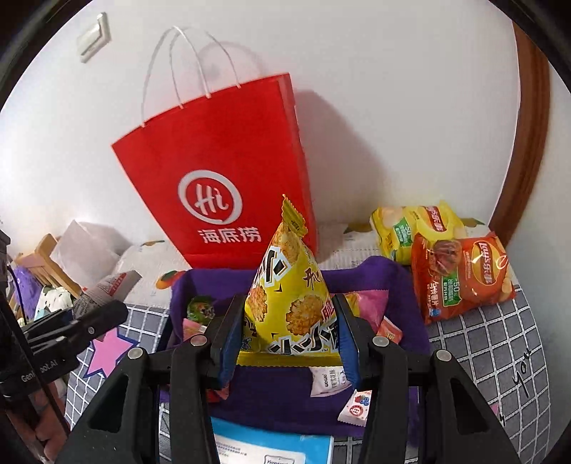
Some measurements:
Find the depth of point (x=436, y=339). In cm, please.
21.9 cm
Farther one, point (x=339, y=150) or point (x=434, y=271)?
point (x=339, y=150)
What's the depth to point (x=124, y=155)? In cm, please.
20.3 cm
How far from point (x=257, y=159) is point (x=436, y=339)? In cm, please.
30.8 cm
